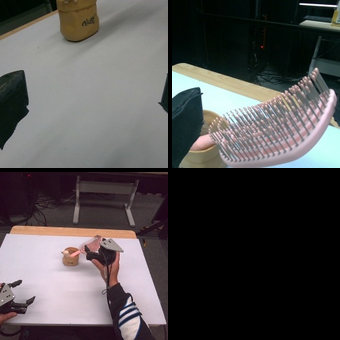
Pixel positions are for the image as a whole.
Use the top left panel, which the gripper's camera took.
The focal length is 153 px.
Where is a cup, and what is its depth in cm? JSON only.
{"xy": [78, 19], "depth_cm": 28.3}
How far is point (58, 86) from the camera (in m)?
0.22
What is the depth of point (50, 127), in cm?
17.3
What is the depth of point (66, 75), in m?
0.24
